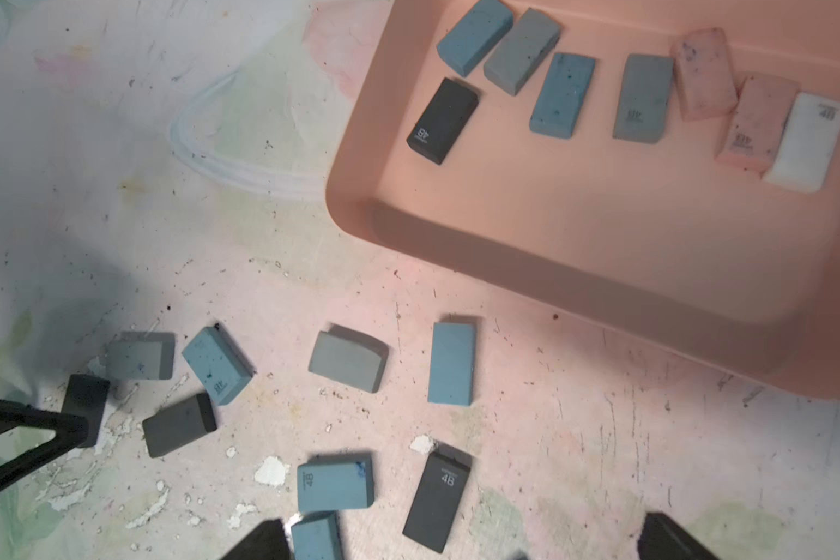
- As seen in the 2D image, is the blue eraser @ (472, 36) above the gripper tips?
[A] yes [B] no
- [A] yes
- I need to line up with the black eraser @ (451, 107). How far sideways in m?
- 0.003 meters left.
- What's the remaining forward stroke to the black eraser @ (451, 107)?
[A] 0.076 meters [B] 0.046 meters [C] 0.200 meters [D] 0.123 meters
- [C] 0.200 meters
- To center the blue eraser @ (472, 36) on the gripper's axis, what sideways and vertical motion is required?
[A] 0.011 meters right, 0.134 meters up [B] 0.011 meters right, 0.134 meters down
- [A] 0.011 meters right, 0.134 meters up
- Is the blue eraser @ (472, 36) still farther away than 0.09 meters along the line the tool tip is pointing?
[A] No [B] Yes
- [B] Yes
